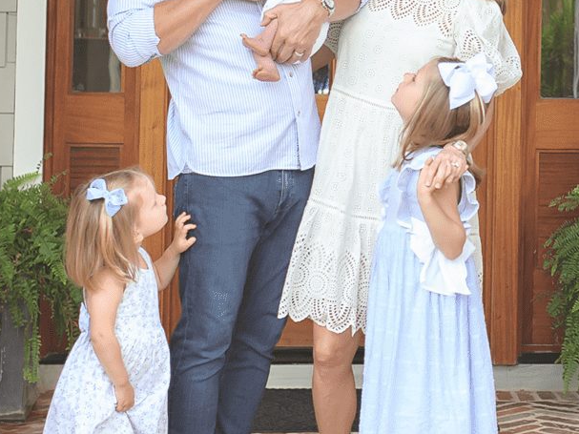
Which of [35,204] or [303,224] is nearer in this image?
[303,224]

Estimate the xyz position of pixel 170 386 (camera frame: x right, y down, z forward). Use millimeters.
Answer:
(-275, 391, 3322)

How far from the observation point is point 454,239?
3.09m

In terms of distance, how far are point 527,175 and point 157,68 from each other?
1.32m

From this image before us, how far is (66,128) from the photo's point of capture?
16.0 ft

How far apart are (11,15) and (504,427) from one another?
2.10 meters

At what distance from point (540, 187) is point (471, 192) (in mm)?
1728

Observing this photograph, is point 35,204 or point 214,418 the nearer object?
point 214,418

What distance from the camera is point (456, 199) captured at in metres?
3.13

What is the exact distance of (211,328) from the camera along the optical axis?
129 inches

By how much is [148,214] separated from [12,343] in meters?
1.41

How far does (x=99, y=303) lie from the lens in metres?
3.18

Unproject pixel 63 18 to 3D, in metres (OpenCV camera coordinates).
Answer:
(-0.77, -0.68, 4.83)

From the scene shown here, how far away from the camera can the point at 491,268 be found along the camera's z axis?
4.89m

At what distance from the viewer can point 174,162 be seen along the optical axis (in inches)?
132

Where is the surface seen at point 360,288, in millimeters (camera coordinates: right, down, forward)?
(167, 168, 3354)

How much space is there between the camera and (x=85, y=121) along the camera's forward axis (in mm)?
4866

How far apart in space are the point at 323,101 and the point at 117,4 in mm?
1717

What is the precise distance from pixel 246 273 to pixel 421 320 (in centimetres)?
46

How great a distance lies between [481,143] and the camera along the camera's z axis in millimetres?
4866

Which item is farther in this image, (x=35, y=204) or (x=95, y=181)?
(x=35, y=204)
